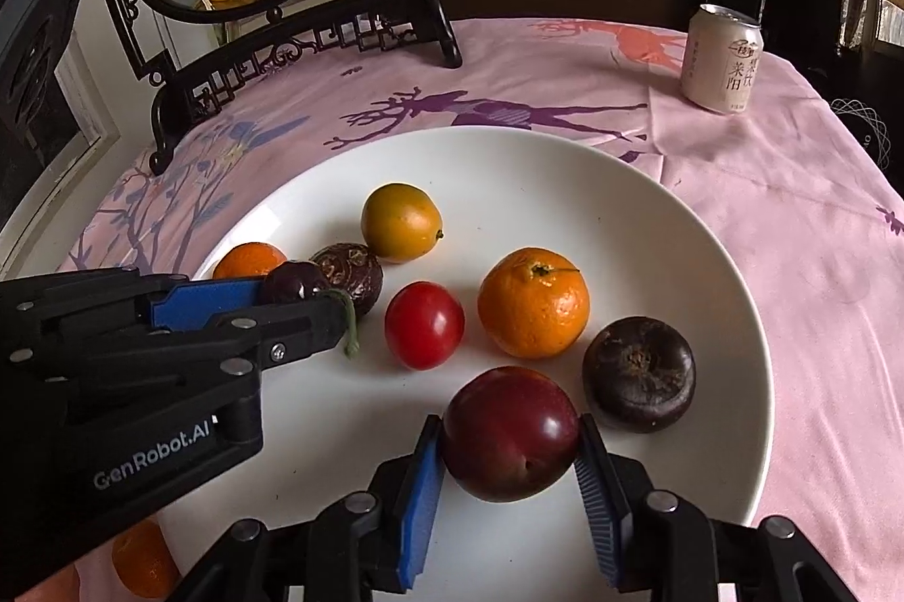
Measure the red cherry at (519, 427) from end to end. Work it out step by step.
Physical size ≈ 3.9 cm
Opposite edges: (452, 475), (566, 394)
Apparent size = √((566 - 452)² + (475 - 394)²) = 140 px
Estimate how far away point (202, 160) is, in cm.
29.8
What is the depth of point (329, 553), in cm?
6.1
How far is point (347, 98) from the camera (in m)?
0.32
